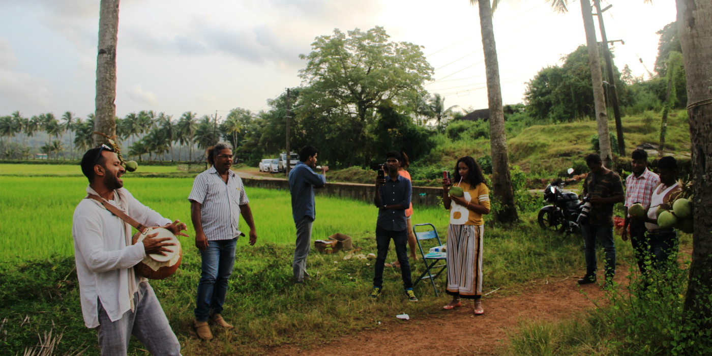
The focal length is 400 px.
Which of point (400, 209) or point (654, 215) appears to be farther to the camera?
point (400, 209)

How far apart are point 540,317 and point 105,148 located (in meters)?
4.12

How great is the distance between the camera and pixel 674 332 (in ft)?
7.33

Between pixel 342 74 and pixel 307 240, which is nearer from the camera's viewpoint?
pixel 307 240

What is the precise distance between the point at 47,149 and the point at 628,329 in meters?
99.1

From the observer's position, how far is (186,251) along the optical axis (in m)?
6.23

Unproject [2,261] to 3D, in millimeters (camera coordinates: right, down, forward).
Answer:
(-4493, 1058, 5047)

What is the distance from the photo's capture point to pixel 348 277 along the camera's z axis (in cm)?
536

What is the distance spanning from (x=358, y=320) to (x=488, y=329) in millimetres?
1293

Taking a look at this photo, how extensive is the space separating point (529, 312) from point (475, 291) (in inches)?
26.3

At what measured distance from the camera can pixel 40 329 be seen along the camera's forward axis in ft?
11.5

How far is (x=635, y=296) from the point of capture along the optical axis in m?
2.95

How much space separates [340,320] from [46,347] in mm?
2460

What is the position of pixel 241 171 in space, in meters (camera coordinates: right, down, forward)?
(-12.10, -0.73, 42.03)

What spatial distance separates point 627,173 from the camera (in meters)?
10.1

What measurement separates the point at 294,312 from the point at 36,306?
8.20 ft

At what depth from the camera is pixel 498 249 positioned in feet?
21.7

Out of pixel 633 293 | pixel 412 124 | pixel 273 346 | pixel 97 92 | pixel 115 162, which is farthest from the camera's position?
pixel 412 124

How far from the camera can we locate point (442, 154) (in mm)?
25891

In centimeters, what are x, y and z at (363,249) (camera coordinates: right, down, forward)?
(14, 125, 687)

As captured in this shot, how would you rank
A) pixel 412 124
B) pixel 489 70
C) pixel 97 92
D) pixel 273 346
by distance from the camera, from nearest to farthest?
1. pixel 273 346
2. pixel 97 92
3. pixel 489 70
4. pixel 412 124

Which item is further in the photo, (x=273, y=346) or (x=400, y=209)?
(x=400, y=209)

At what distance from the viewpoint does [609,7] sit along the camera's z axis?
11.3 metres
